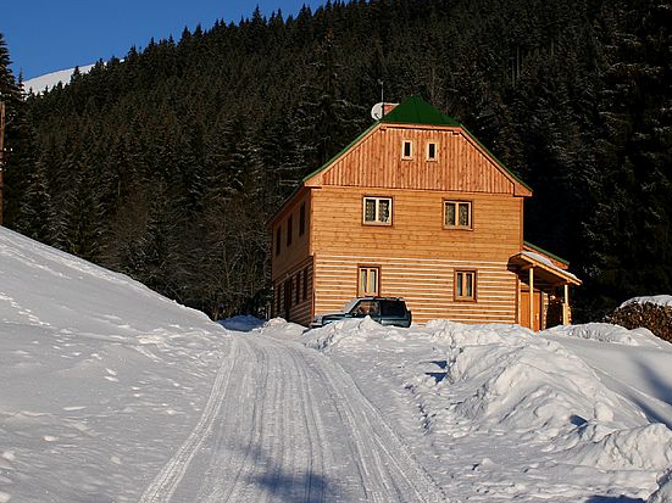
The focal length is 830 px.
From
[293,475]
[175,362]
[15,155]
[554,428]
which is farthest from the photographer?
[15,155]

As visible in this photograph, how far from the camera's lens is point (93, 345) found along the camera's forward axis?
1834 centimetres

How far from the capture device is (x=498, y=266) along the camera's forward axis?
1434 inches

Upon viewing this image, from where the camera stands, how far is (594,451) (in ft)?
30.1

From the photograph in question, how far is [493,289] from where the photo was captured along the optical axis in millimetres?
36258

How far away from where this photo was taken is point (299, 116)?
7372 centimetres

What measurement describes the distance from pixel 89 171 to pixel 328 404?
66.6 meters

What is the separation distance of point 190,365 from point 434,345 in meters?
6.19

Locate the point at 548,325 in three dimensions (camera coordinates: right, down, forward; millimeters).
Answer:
(11607, 4069, 45188)

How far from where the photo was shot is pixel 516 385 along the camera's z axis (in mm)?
12634

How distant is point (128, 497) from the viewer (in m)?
7.59

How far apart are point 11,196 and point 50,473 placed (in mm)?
57070

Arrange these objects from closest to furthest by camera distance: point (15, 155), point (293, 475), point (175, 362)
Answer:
1. point (293, 475)
2. point (175, 362)
3. point (15, 155)

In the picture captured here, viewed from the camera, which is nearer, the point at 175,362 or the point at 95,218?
the point at 175,362

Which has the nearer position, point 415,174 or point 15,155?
point 415,174

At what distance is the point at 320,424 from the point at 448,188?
26044mm

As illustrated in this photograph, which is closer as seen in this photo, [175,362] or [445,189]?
[175,362]

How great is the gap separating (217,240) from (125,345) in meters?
41.8

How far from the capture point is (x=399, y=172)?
119 feet

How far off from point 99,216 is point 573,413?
6549 centimetres

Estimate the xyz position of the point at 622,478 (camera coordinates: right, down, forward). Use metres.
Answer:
(2.93, 2.32, 8.45)

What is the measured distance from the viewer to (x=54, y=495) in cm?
734

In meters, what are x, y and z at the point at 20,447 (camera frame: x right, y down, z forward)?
(-3.39, 2.11, 8.91)
